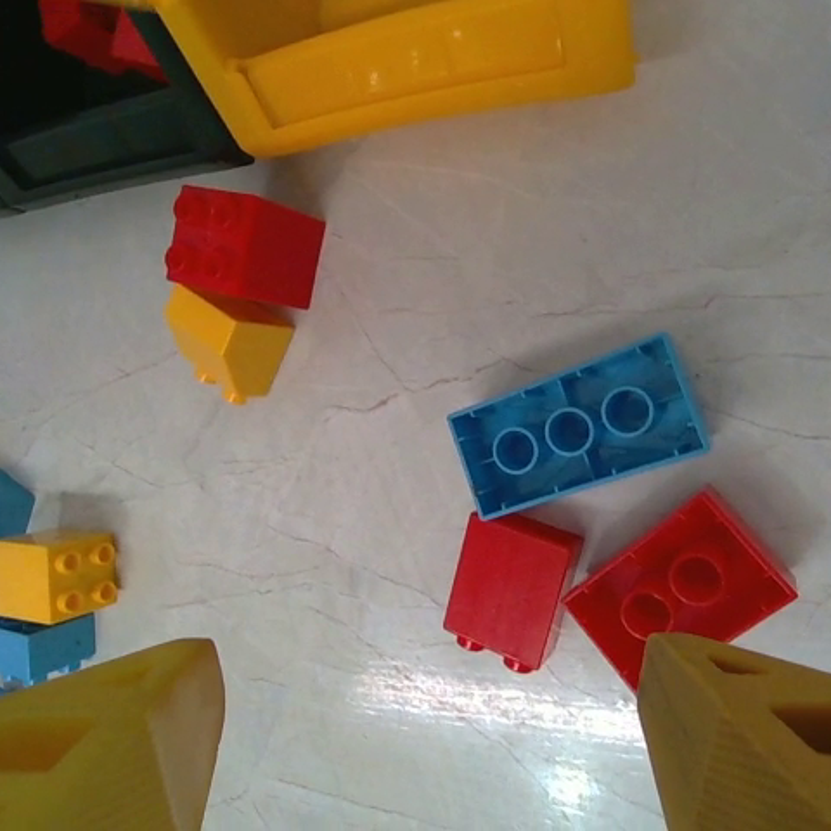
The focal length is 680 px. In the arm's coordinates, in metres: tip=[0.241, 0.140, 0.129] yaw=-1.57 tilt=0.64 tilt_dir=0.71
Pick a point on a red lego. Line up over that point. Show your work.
Red lego: at (700, 575)
Spot straight below the gripper: (604, 540)
Gap right in the picture ≈ 0.027 m
Gap up in the picture ≈ -0.004 m
Picture right, in the arm's axes = (cos(yaw), sin(yaw)) = (cos(-1.57), sin(-1.57)) = (0.001, -1.000)
Picture up, in the arm's axes = (-sin(yaw), cos(yaw)) = (1.000, 0.001)
Move = gap right × picture right + gap up × picture up = 0.027 × (0.001, -1.000) + (-0.004) × (1.000, 0.001) = (-0.004, -0.027) m
New position = tip + move = (0.241, 0.140) + (-0.004, -0.027) = (0.237, 0.113) m
Length of the move = √((-0.004)² + (-0.027)²) = 0.027 m
Lined up already (within 0.02 m)? 0.027 ≥ 0.02, so no
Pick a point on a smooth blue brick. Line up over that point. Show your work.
Smooth blue brick: at (617, 416)
Spot straight below the gripper: (604, 540)
Gap right in the picture ≈ 0.007 m
Gap up in the picture ≈ 0.036 m
Picture right, in the arm's axes = (cos(yaw), sin(yaw)) = (cos(-1.57), sin(-1.57)) = (0.001, -1.000)
Picture up, in the arm's axes = (-sin(yaw), cos(yaw)) = (1.000, 0.001)
Move = gap right × picture right + gap up × picture up = 0.007 × (0.001, -1.000) + 0.036 × (1.000, 0.001) = (0.036, -0.007) m
New position = tip + move = (0.241, 0.140) + (0.036, -0.007) = (0.277, 0.133) m
Length of the move = √(0.036² + (-0.007)²) = 0.037 m
Lined up already (within 0.02 m)? 0.037 ≥ 0.02, so no
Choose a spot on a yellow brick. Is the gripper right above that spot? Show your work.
Yellow brick: at (51, 575)
Spot straight below the gripper: (604, 540)
Gap right in the picture ≈ -0.212 m
Gap up in the picture ≈ -0.023 m
Picture right, in the arm's axes = (cos(yaw), sin(yaw)) = (cos(-1.57), sin(-1.57)) = (0.001, -1.000)
Picture up, in the arm's axes = (-sin(yaw), cos(yaw)) = (1.000, 0.001)
Move = gap right × picture right + gap up × picture up = -0.212 × (0.001, -1.000) + (-0.023) × (1.000, 0.001) = (-0.023, 0.212) m
New position = tip + move = (0.241, 0.140) + (-0.023, 0.212) = (0.218, 0.352) m
Length of the move = √((-0.023)² + 0.212²) = 0.213 m
Lined up (within 0.02 m)? 0.213 ≥ 0.02, so no
